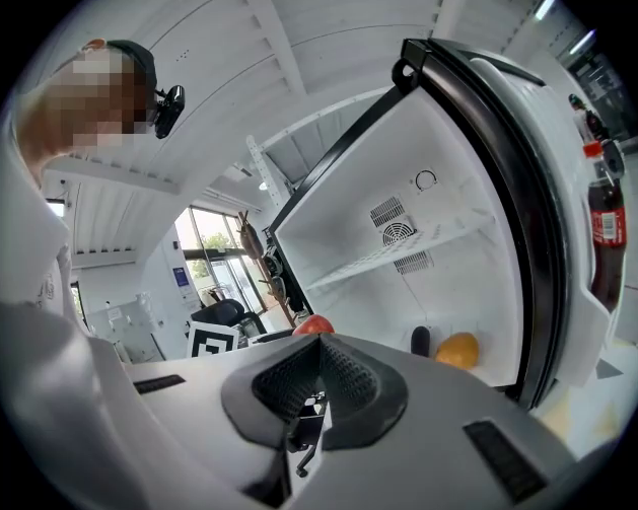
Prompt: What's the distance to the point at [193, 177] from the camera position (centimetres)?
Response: Approx. 147.3 cm.

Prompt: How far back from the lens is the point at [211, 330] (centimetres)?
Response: Approx. 15.7 cm.

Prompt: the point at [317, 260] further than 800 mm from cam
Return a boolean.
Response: False

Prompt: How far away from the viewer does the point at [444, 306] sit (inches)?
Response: Approx. 12.6 in.

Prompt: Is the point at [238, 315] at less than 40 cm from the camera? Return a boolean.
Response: False

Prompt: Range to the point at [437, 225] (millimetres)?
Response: Approx. 286 mm.

